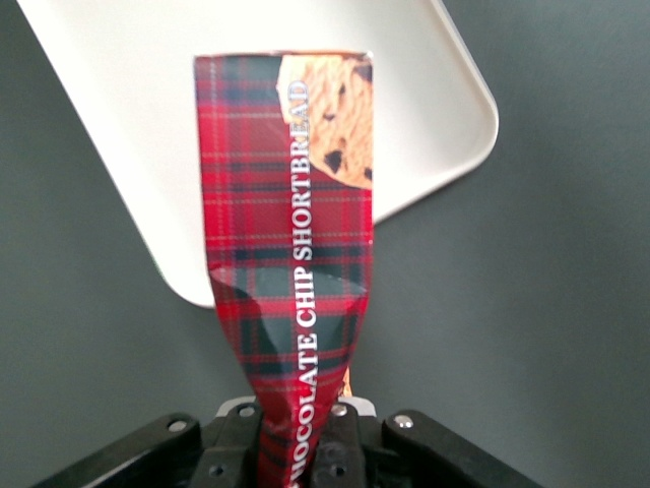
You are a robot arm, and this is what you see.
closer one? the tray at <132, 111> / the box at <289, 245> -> The box is closer to the camera.
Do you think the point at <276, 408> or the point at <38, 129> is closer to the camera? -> Going with the point at <276, 408>.
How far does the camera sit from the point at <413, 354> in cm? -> I'd say 28.3 centimeters.
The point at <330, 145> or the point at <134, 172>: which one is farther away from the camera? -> The point at <134, 172>, it's more distant.
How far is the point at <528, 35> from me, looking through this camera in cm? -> Around 27.9 centimeters.
